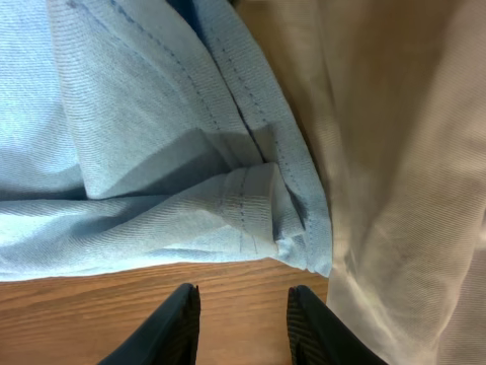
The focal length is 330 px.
[INFO] sideways offset of the bunched blue hem at pixel (x=255, y=203) from fingertips: Right by 4mm.
[INFO] finger-to-cream garment at pixel (x=427, y=152) gap: 63mm.
[INFO] the bunched blue hem at pixel (x=255, y=203) along-axis offset from the fingertips: 21mm.
